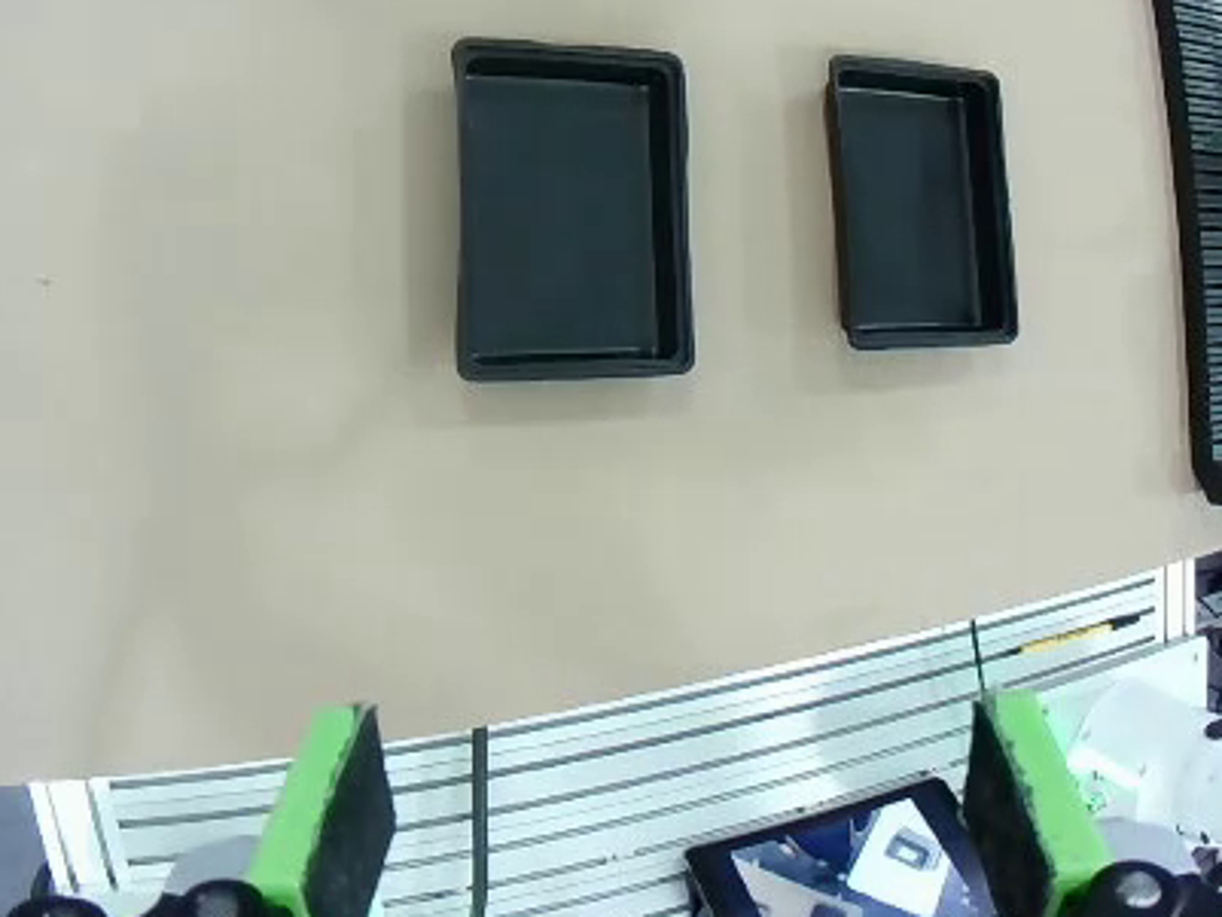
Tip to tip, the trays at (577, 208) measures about 190 millimeters.
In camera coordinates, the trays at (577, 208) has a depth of 635 millimeters.
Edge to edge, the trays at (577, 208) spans 132 millimeters.
